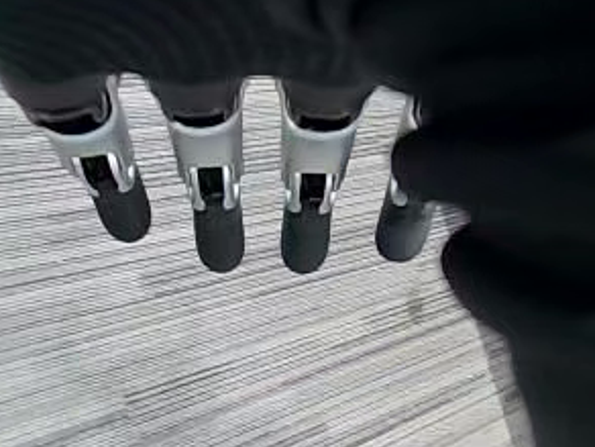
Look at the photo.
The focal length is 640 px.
What margin of depth does the surface at [437, 356] have over the surface at [184, 256] in inches? Roughly is fine. Just the number.
Answer: 8
Can you tell how far the surface at [488, 392] is from the camera in inches? Roughly is fine. Just the number.
Answer: 36
Give me the depth of the surface at [263, 254]. [inches] Roughly is fine. Just the number.
Answer: 29
How far back from the lens is the surface at [206, 372] in inches? Roughly is fine. Just the number.
Answer: 26
What is the distance between the camera and the surface at [298, 201] in inches? Roughly is fine. Just the number.
Answer: 7
